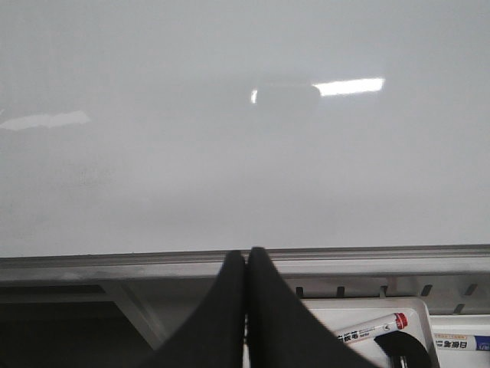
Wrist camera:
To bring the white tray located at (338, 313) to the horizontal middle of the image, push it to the left.
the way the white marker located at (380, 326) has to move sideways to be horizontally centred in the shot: left.
